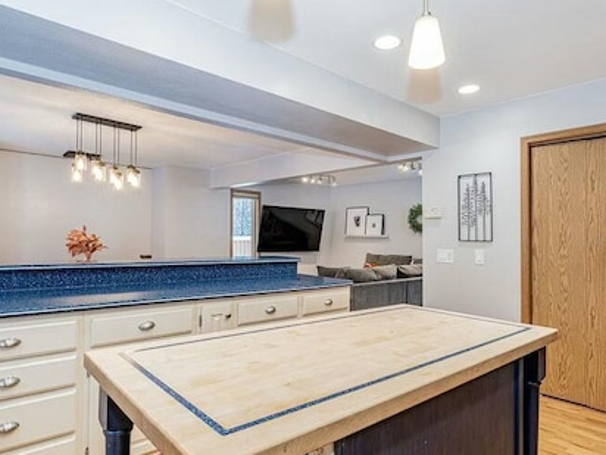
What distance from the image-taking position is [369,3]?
6.72 ft

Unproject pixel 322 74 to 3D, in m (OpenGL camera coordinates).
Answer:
(0.13, 1.00, -2.77)

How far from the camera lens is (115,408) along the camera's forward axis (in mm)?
1097

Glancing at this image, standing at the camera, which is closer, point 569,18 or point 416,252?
point 569,18

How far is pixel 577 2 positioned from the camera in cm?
206

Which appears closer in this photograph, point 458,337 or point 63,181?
point 458,337

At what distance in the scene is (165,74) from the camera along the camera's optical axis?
7.23 feet

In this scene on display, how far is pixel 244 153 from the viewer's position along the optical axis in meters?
5.55

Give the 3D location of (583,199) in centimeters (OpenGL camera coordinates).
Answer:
(206, 20, -310)

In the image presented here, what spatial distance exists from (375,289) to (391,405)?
3.80m

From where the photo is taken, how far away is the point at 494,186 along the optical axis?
350cm

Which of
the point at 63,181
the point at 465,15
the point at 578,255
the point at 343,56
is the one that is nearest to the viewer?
the point at 465,15

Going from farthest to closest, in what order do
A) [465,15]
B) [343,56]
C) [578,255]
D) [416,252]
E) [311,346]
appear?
[416,252] → [578,255] → [343,56] → [465,15] → [311,346]

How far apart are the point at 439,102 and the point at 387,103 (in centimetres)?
49

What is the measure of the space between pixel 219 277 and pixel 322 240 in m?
5.52

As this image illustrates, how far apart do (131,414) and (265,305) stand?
1.97 m

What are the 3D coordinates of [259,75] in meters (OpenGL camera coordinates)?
(-0.25, 0.86, -2.39)

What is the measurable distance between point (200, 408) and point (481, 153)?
3.41 m

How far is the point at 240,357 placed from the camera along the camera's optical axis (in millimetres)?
1187

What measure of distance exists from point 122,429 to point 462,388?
973 mm

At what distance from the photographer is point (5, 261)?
5361mm

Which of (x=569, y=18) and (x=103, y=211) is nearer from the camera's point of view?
(x=569, y=18)

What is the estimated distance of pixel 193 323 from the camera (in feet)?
7.95
